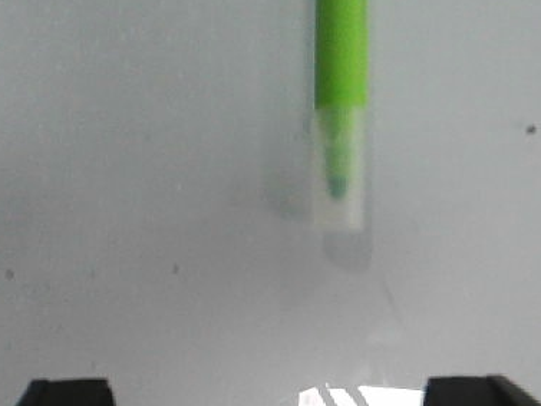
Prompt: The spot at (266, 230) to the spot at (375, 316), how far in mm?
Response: Approx. 45 millimeters.

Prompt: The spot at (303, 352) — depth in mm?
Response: Approx. 224 millimeters.

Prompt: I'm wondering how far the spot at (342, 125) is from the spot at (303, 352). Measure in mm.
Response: Approx. 73 millimeters.

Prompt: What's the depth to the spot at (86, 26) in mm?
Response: Approx. 227 millimeters.

